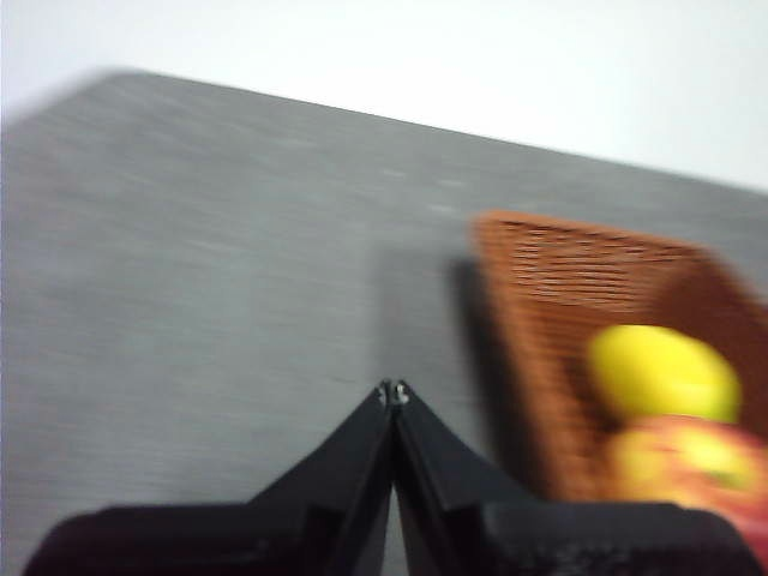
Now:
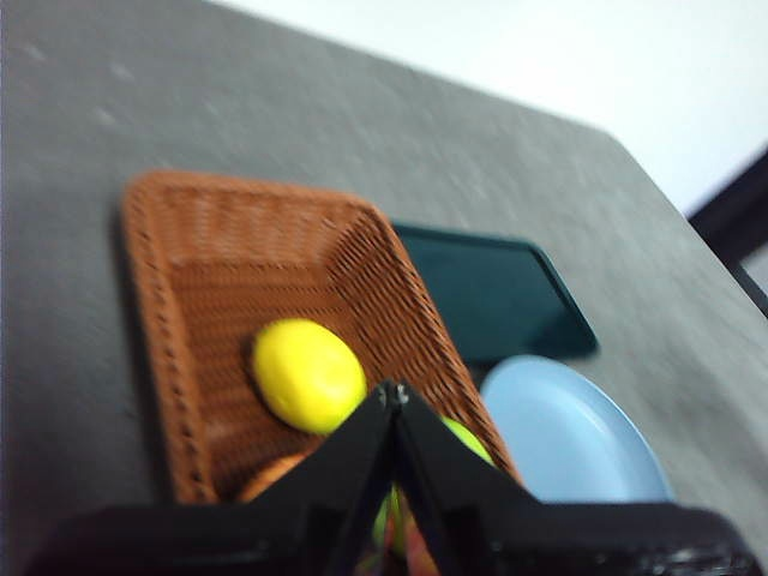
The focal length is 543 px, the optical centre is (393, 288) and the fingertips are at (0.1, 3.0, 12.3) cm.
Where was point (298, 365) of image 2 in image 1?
[649, 359]
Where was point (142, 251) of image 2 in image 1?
[492, 269]
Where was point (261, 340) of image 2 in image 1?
[599, 347]
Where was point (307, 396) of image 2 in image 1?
[665, 390]
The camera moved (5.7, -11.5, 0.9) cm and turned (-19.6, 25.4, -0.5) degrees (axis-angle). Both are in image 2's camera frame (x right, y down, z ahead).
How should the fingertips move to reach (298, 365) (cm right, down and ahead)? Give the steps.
Match in image 1: (649, 359)
Lens distortion: small
Corrected for the turn = (649, 359) rotated by (19.6, -25.4, 0.5) degrees = (391, 171)
Parallax in y = 171 - 365 = -194 px
Pixels from centre = 171 - 288 = -117 px
Depth = (focal length * move down - pixels from centre * move ahead) / parallax = (543 * (-11.5) - (-117) * 0.9) / (-194) = (-6244.5 - (-105.3)) / (-194) = -6139.2 / (-194) = 31.6 cm
Right of the camera = (x - centre x) * depth / focal length = (298 - 393) * 31.6 / 543 = -5.5 cm
Down from the camera = (y - centre y) * depth / focal length = (365 - 288) * 31.6 / 543 = 4.5 cm
From the fingertips = (right, down, depth) - fingertips = (-5.5, 4.5, 31.6) - (0.1, 3.0, 12.3) = (-5.6, 1.5, 19.3) cm
Between the fingers? no
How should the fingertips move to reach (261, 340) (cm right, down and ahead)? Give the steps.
Match in image 1: (599, 347)
Lens distortion: small
Corrected for the turn = (599, 347) rotated by (19.6, -25.4, 0.5) degrees = (349, 158)
Parallax in y = 158 - 340 = -182 px
Pixels from centre = 158 - 288 = -130 px
Depth = (focal length * move down - pixels from centre * move ahead) / parallax = (543 * (-11.5) - (-130) * 0.9) / (-182) = (-6244.5 - (-117)) / (-182) = -6127.5 / (-182) = 33.7 cm
Right of the camera = (x - centre x) * depth / focal length = (261 - 393) * 33.7 / 543 = -8.2 cm
Down from the camera = (y - centre y) * depth / focal length = (340 - 288) * 33.7 / 543 = 3.2 cm
From the fingertips = (right, down, depth) - fingertips = (-8.2, 3.2, 33.7) - (0.1, 3.0, 12.3) = (-8.3, 0.2, 21.4) cm
Between the fingers? no
